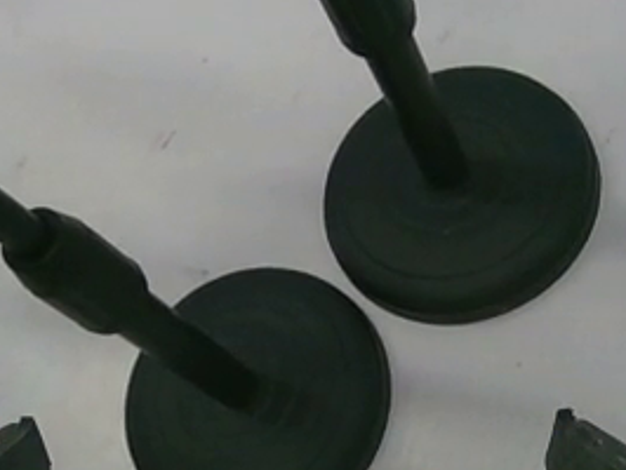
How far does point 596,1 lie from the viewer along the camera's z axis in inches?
15.57

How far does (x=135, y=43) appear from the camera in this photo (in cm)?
48.6

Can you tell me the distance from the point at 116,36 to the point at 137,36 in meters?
0.014

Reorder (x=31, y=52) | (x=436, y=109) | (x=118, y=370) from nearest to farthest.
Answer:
(x=436, y=109), (x=118, y=370), (x=31, y=52)

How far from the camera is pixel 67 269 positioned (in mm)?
246

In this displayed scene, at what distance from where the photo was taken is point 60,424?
397 millimetres

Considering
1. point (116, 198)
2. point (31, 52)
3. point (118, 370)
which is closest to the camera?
point (118, 370)

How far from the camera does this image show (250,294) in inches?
14.74

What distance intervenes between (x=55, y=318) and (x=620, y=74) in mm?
267

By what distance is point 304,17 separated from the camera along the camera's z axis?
0.451m

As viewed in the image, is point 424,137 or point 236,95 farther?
point 236,95

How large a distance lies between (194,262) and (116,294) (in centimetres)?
14.7

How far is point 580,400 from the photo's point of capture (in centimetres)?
32.2

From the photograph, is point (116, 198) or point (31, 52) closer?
point (116, 198)

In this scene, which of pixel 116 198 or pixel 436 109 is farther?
pixel 116 198

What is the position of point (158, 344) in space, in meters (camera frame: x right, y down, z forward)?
(-0.049, 0.035, 0.295)

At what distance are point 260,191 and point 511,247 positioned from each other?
0.124 m

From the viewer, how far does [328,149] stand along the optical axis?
1.350ft

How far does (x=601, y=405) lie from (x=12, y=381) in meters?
0.258

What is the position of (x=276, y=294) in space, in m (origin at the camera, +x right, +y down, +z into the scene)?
(-0.014, 0.024, 0.369)

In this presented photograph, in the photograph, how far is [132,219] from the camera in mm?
434

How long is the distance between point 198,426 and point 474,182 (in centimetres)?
14.2

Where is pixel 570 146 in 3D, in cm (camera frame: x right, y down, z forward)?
(9.8, -3.3, 35.3)
